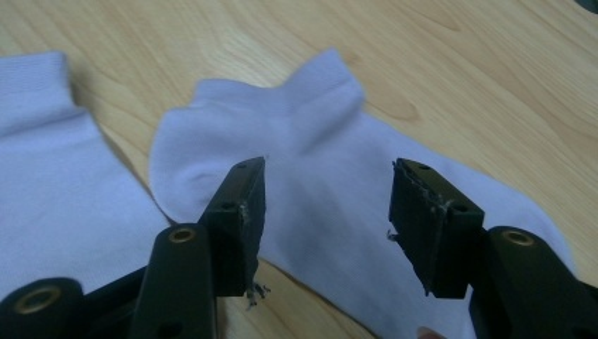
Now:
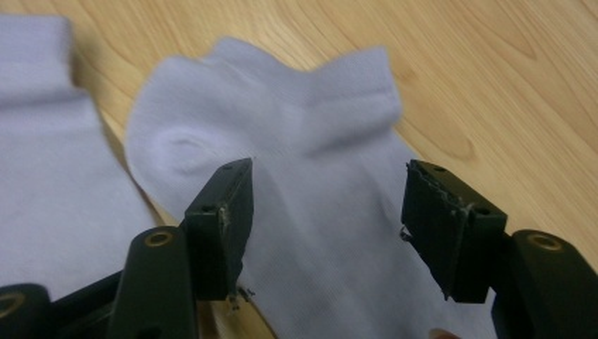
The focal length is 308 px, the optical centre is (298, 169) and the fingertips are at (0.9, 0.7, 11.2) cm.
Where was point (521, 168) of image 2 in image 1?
[459, 121]
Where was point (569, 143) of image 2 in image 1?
[496, 95]
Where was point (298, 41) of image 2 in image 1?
[256, 45]
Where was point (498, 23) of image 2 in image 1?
[423, 6]
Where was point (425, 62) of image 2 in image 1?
[366, 47]
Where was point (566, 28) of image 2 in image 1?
[480, 2]
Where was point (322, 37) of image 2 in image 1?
[276, 39]
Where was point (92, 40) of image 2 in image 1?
[83, 68]
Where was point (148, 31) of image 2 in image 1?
[130, 55]
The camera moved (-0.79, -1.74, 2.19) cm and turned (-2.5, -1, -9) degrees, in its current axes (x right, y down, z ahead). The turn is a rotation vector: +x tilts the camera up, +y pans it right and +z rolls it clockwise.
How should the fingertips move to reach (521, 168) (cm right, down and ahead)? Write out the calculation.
In image 1: (459, 121)
Lens distortion: small
Without the rotation = (459, 121) rotated by (2.5, 1, 9) degrees = (474, 133)
Disparity in x = 474 - 521 = -47 px
Pixels from centre = 474 - 298 = 176 px
Depth = (focal length * move right - pixels from centre * move ahead) / disparity = (308 * (-0.79) - 176 * 2.19) / (-47) = (-243.32 - 385.44) / (-47) = -628.76 / (-47) = 13.4 cm
Right of the camera = (x - centre x) * depth / focal length = (521 - 298) * 13.4 / 308 = 9.7 cm
Down from the camera = (y - centre y) * depth / focal length = (168 - 169) * 13.4 / 308 = 0.0 cm
Offset = (right, down, depth) - fingertips = (9.7, 0.0, 13.4) - (0.9, 0.7, 11.2) = (8.8, -0.7, 2.2) cm
Between the fingers? no
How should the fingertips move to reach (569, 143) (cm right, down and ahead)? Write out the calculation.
In image 1: (496, 95)
Lens distortion: small
Without the rotation = (496, 95) rotated by (2.5, 1, 9) degrees = (516, 113)
Disparity in x = 516 - 569 = -53 px
Pixels from centre = 516 - 298 = 218 px
Depth = (focal length * move right - pixels from centre * move ahead) / disparity = (308 * (-0.79) - 218 * 2.19) / (-53) = (-243.32 - 477.42) / (-53) = -720.74 / (-53) = 13.6 cm
Right of the camera = (x - centre x) * depth / focal length = (569 - 298) * 13.6 / 308 = 12.0 cm
Down from the camera = (y - centre y) * depth / focal length = (143 - 169) * 13.6 / 308 = -1.1 cm
Offset = (right, down, depth) - fingertips = (12.0, -1.1, 13.6) - (0.9, 0.7, 11.2) = (11.1, -1.8, 2.4) cm
Between the fingers? no
